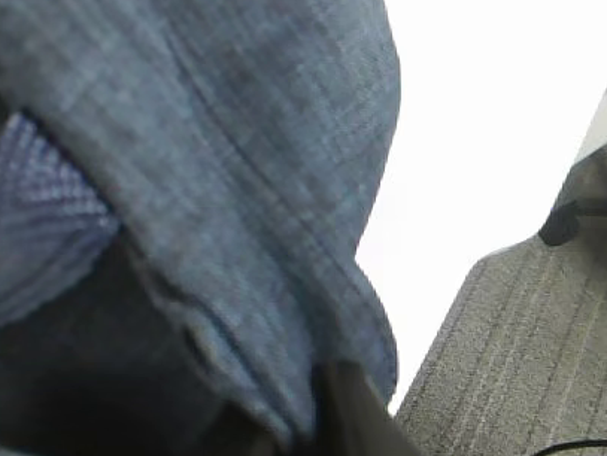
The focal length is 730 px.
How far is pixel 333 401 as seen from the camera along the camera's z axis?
10.0 centimetres

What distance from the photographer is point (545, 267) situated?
1463 millimetres

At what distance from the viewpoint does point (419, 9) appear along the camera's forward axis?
435 millimetres

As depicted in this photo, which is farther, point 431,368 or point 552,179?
point 431,368

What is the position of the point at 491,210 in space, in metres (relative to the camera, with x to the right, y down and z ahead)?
(0.101, -0.009, 0.396)

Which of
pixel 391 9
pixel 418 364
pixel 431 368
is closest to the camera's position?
pixel 418 364

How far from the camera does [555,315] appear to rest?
4.717ft

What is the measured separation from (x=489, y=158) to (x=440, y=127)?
3.4 cm

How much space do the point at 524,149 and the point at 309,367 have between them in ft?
1.16

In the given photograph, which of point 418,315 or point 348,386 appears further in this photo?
point 418,315

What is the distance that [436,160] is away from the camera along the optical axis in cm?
39.4

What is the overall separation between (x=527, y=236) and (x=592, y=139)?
0.82 m

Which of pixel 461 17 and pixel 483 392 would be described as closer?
pixel 461 17

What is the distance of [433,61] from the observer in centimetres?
42.2

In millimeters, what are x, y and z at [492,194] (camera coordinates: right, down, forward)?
(103, -18, 402)

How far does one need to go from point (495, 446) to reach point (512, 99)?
3.150 feet

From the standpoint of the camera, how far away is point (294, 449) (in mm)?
93

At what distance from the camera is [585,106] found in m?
0.46

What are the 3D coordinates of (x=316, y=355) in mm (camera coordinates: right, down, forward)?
(2, 18, 107)

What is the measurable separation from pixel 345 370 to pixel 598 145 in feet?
3.85

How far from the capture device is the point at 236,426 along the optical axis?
9.3 centimetres

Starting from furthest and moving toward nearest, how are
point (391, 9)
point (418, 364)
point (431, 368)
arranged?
point (431, 368) > point (391, 9) > point (418, 364)

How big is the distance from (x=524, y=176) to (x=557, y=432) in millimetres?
1056
